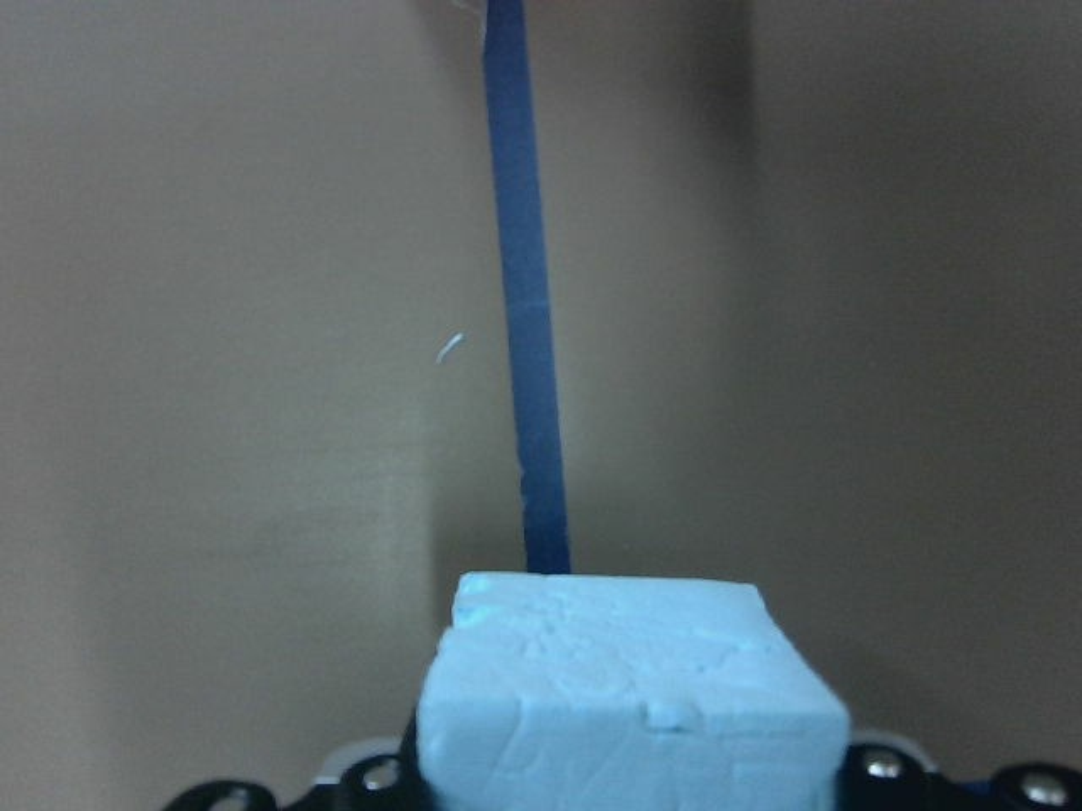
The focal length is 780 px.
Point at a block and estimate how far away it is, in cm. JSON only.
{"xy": [580, 693], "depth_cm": 10.6}
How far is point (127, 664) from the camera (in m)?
0.182
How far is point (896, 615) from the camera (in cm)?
17.7
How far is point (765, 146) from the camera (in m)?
0.170
